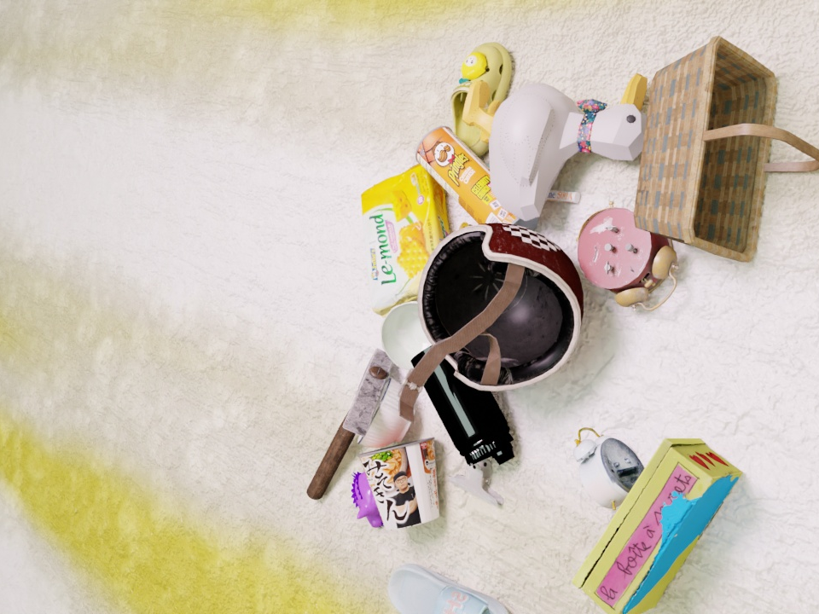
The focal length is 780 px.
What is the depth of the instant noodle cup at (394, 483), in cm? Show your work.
Opposite edges: (396, 445), (414, 525)
Actual size parallel to the image plane: about 12.9 cm
Size in the image = sqrt((414 - 396)^2 + (525 - 445)^2) = 82 px
Distance = focal length * actual size / size in the image = 780 * 12.9 / 82 = 122.7 cm
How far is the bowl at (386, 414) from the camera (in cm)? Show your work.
Opposite edges: (404, 383), (371, 449)
Actual size parallel to the image plane: about 12.0 cm
Size in the image = sqrt((404 - 371)^2 + (449 - 383)^2) = 74 px
Distance = focal length * actual size / size in the image = 780 * 12.0 / 74 = 126.5 cm
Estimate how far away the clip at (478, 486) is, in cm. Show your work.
Opposite edges: (480, 461), (498, 506)
Actual size parallel to the image plane: about 7.4 cm
Size in the image = sqrt((498 - 480)^2 + (506 - 461)^2) = 48 px
Distance = focal length * actual size / size in the image = 780 * 7.4 / 48 = 120.2 cm
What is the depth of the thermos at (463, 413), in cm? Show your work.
Opposite edges: (442, 361), (497, 463)
Actual size parallel to the image plane: about 17.4 cm
Size in the image = sqrt((497 - 442)^2 + (463 - 361)^2) = 116 px
Distance = focal length * actual size / size in the image = 780 * 17.4 / 116 = 117.0 cm
